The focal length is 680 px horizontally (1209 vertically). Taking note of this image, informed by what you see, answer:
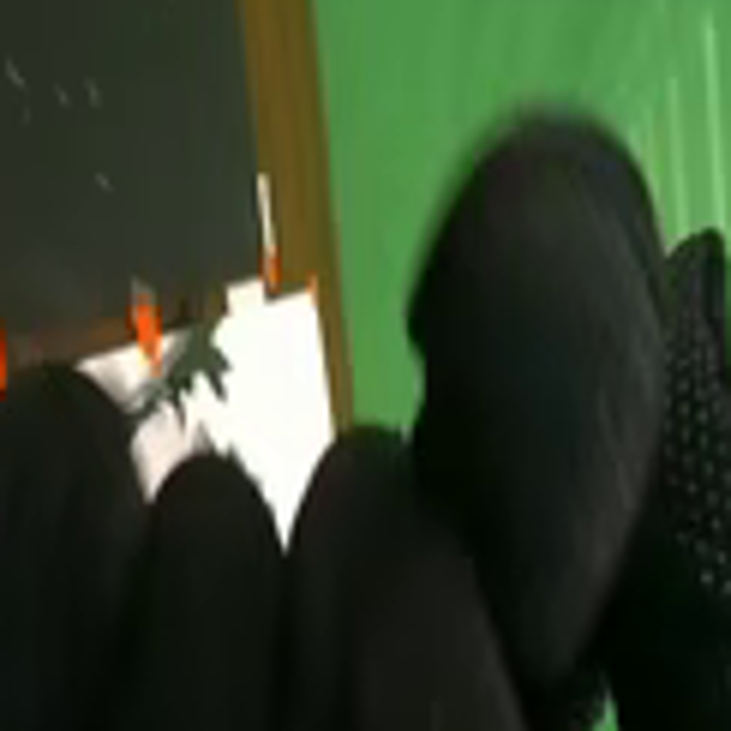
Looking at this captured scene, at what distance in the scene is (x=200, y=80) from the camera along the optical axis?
0.324 meters

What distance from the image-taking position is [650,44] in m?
1.216

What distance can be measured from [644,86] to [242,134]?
1024mm

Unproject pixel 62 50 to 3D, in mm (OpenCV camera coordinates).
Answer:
(-106, -62, 231)

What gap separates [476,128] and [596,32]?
213 mm

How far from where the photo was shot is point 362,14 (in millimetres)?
1315

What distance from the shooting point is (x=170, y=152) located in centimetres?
29.2

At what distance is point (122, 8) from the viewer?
0.884 ft

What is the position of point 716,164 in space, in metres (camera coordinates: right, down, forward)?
(0.568, -0.182, 1.194)

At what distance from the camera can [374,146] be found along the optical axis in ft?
4.333

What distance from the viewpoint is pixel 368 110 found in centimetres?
132.1

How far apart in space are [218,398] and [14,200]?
120mm

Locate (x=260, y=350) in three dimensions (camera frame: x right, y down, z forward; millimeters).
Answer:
(-56, -4, 354)

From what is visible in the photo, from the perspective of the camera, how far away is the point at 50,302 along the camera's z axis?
210mm

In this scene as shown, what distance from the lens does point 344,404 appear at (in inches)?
18.32

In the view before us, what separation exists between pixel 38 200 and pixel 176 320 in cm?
7.6
